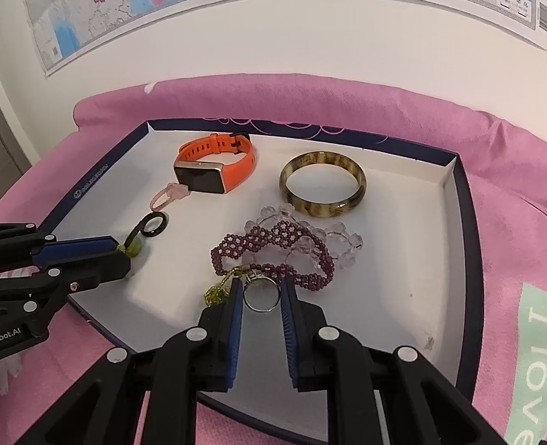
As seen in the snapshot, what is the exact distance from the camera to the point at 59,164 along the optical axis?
29.7 centimetres

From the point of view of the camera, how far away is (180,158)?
20.4cm

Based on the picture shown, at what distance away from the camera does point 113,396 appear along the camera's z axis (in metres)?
0.047

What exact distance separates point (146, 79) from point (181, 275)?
1.124ft

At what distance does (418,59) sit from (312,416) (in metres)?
0.281

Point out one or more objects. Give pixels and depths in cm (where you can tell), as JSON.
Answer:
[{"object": "yellow-green tassel", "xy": [218, 292], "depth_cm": 13.2}, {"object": "purple beaded bracelet", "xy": [280, 250]}, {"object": "tortoiseshell bangle", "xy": [323, 182]}, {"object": "silver ring", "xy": [259, 297]}, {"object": "black ring", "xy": [154, 223]}, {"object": "clear bead bracelet", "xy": [338, 244]}]

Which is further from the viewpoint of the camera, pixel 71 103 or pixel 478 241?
pixel 71 103

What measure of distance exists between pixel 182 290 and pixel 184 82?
0.916 feet

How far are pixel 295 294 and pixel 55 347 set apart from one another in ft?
0.560

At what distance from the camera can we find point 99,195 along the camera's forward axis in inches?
8.13

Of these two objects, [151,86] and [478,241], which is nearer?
[478,241]

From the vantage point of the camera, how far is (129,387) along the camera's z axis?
0.187 feet

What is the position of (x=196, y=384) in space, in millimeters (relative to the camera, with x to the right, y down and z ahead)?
(-22, 47, 62)

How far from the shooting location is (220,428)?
91mm

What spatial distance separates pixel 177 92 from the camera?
29.9cm

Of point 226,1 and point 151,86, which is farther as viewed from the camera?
point 151,86

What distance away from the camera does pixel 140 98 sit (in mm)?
324

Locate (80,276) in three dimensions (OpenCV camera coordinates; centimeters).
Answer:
(-10.1, 2.9, 10.6)
